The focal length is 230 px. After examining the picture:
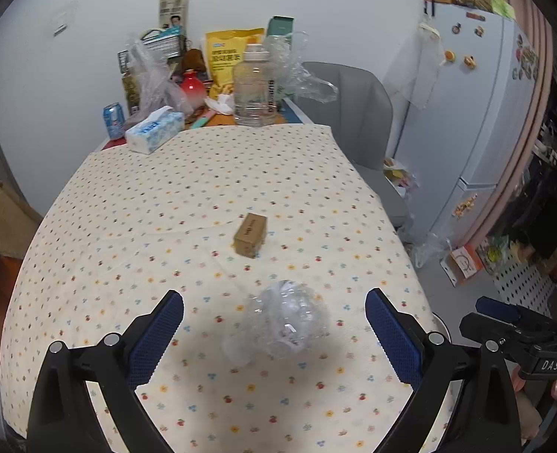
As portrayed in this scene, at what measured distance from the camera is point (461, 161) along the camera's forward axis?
2.561ft

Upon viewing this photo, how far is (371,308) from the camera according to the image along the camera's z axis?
0.103 meters

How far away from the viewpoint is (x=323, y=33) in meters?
0.732

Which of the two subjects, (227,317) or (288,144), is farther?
(288,144)

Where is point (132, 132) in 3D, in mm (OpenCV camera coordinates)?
(-348, -227, 434)

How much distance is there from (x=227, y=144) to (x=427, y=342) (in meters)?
0.516

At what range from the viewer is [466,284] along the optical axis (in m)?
1.071

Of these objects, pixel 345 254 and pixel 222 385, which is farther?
pixel 345 254

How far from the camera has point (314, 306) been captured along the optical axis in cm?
22.8

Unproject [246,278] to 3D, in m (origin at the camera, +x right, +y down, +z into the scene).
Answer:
(-0.038, 0.061, 0.264)

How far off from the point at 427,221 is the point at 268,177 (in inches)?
42.49

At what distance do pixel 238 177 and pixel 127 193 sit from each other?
217mm

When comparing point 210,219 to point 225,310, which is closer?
point 225,310

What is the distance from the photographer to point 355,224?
33.5cm

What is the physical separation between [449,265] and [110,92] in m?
2.075

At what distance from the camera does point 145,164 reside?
43.0cm

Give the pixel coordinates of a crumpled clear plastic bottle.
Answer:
(286, 326)

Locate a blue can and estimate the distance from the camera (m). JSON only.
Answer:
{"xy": [113, 119], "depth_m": 0.493}

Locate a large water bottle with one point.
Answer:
(252,87)

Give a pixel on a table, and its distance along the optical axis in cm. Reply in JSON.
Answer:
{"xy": [123, 220], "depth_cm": 31.4}

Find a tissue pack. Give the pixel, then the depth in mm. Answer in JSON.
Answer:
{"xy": [154, 129], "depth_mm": 442}

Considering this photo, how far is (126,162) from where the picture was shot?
44.4 cm

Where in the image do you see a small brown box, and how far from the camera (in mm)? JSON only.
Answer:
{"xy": [249, 235], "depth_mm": 267}
